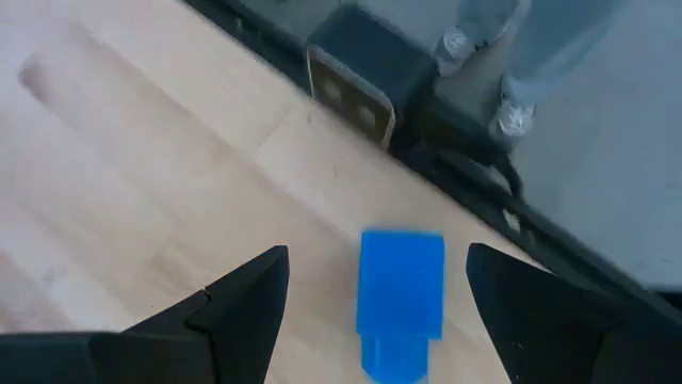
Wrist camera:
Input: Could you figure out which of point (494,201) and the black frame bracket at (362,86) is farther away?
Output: Point (494,201).
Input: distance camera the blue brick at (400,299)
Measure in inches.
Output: 5.1 in.
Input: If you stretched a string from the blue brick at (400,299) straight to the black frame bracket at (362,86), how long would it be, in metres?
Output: 0.080 m.
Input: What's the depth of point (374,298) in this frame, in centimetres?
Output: 13.0 cm.
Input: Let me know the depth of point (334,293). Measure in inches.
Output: 6.3 in.
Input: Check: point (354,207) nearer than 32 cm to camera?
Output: Yes.
